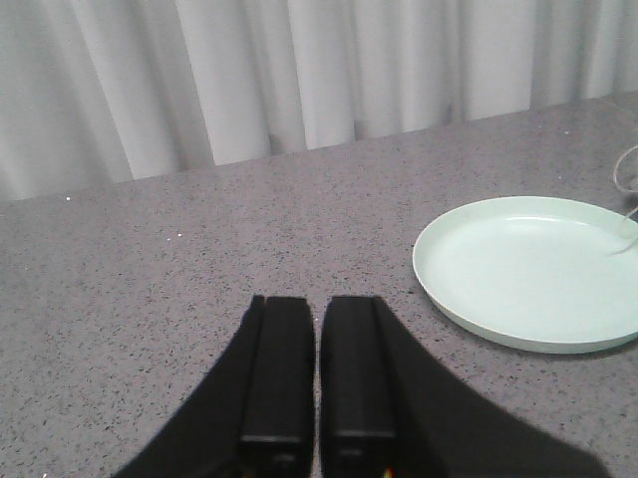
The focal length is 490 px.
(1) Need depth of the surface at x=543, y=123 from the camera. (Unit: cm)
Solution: 63.7 centimeters
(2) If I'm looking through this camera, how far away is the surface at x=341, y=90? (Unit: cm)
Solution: 66.4 centimeters
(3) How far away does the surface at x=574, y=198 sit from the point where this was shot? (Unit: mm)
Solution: 473 millimeters
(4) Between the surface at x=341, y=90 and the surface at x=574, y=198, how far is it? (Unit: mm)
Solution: 327 millimeters
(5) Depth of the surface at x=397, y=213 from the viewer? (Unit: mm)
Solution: 497 millimeters
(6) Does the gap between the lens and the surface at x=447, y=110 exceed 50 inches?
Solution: no
